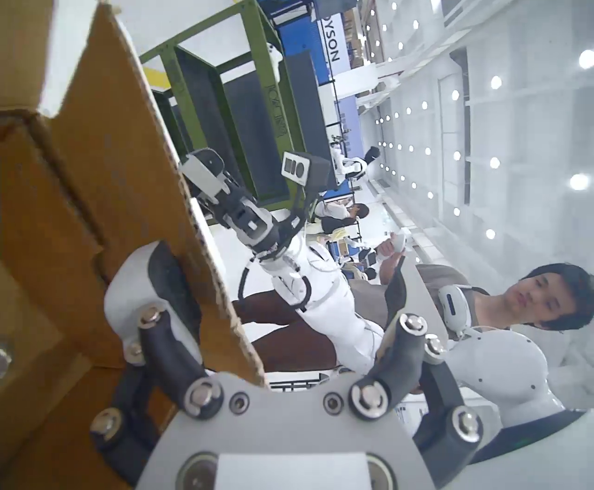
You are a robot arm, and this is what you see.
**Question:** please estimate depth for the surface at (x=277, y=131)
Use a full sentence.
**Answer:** Seen from the camera, the surface at (x=277, y=131) lies at a depth of 755 mm.

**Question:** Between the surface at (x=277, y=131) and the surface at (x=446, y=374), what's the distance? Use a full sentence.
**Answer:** The distance from the surface at (x=277, y=131) to the surface at (x=446, y=374) is 819 mm.

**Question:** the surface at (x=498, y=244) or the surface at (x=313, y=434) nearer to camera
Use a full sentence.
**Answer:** From the camera's viewpoint, the closer of the surface at (x=498, y=244) and the surface at (x=313, y=434) is the surface at (x=313, y=434).

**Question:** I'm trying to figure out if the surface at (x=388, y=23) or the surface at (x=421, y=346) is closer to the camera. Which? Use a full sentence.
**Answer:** From the camera's viewpoint, the closer of the surface at (x=388, y=23) and the surface at (x=421, y=346) is the surface at (x=421, y=346).

